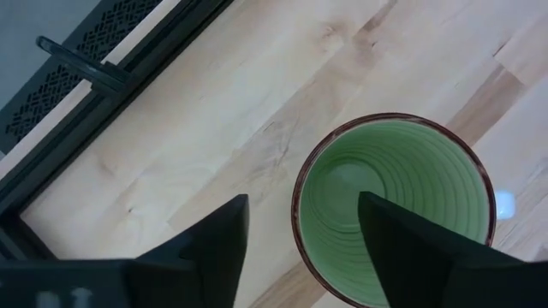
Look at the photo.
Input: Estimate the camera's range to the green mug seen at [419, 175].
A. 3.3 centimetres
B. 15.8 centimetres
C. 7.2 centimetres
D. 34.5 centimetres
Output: B
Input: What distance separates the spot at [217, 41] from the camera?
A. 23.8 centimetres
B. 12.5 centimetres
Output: A
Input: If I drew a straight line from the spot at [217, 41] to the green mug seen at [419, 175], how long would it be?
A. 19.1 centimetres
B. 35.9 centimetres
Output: A
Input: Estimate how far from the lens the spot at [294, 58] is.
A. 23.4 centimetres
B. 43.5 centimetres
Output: A
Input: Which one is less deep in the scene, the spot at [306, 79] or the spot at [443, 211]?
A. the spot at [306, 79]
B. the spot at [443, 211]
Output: B
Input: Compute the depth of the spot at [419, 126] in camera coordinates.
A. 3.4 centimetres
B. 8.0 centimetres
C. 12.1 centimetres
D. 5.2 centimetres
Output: C
